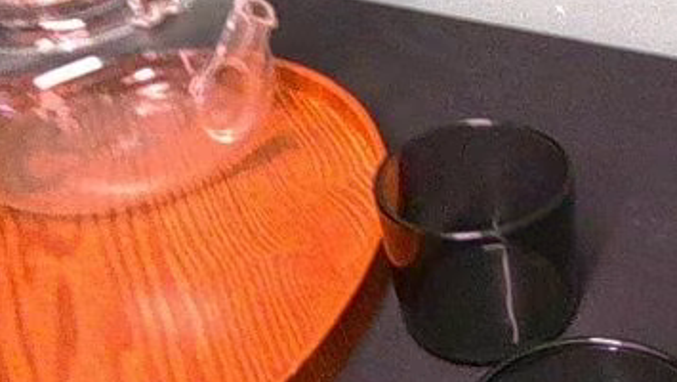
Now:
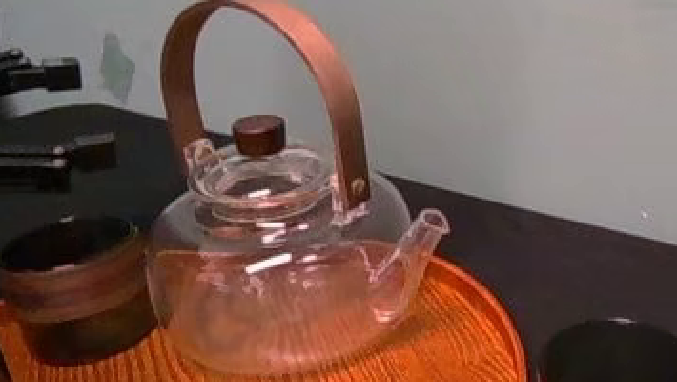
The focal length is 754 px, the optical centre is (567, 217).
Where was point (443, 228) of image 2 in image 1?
[268, 20]
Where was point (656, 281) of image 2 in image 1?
[567, 85]
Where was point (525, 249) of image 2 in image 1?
[417, 56]
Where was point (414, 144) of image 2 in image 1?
out of view
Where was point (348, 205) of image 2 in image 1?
out of view
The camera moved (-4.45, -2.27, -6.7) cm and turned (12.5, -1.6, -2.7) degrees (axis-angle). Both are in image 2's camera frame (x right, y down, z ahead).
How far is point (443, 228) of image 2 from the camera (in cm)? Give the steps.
In image 1: (268, 20)
Lens distortion: small
Corrected for the turn = (268, 20) rotated by (-12.5, 1.6, 2.7) degrees = (307, 177)
Parallax in x = 307 - 443 = -136 px
Pixels from centre = 307 - 567 = -260 px
Depth = (focal length × move right - pixels from centre × move ahead) / parallax = (754 × (-4.45) - (-260) × (-6.7)) / (-136) = (-3355.3 - 1742) / (-136) = -5097.3 / (-136) = 37.5 cm
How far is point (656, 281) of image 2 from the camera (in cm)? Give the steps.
In image 1: (567, 85)
Lens distortion: small
Corrected for the turn = (567, 85) rotated by (-12.5, 1.6, 2.7) degrees = (590, 251)
Parallax in x = 590 - 656 = -66 px
Pixels from centre = 590 - 567 = 23 px
Depth = (focal length × move right - pixels from centre × move ahead) / parallax = (754 × (-4.45) - 23 × (-6.7)) / (-66) = (-3355.3 - (-154.1)) / (-66) = -3201.2 / (-66) = 48.5 cm
